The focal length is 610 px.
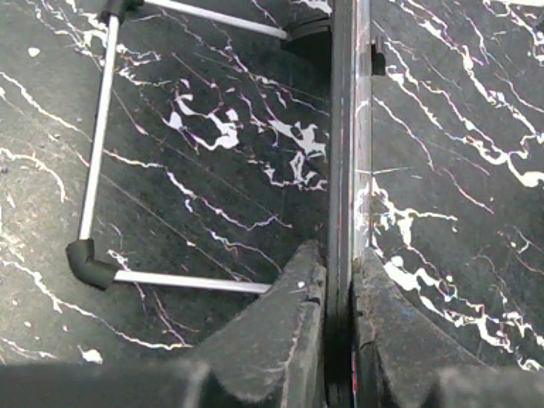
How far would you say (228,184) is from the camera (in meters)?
0.332

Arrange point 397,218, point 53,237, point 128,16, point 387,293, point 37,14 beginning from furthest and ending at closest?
point 397,218, point 128,16, point 37,14, point 53,237, point 387,293

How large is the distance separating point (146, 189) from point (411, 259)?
170 millimetres

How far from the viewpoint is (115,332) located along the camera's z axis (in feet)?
0.936

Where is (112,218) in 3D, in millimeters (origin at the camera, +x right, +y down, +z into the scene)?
(-73, 7, 299)

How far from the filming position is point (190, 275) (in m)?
0.309

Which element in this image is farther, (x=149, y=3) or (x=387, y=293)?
(x=149, y=3)

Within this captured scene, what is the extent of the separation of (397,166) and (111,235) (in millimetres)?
190

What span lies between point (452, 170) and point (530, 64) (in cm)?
16.1

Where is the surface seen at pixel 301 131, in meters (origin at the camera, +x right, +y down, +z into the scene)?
(0.018, -0.044, 0.365)

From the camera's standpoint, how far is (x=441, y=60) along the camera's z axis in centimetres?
44.7

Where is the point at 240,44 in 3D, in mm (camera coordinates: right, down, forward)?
(-18, -93, 361)

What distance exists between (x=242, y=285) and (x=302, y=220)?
0.054m

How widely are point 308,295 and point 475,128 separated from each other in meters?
0.375

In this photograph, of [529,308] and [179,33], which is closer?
[179,33]

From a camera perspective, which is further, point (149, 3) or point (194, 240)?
point (149, 3)

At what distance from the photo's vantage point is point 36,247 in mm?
280

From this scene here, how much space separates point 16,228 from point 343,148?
0.192m

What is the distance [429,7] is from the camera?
0.458 m

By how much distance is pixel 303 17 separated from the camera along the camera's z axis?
1.269ft

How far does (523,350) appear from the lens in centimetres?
40.3

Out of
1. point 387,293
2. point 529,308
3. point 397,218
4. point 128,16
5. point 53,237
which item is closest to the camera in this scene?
point 387,293

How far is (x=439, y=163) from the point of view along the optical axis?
0.415 meters
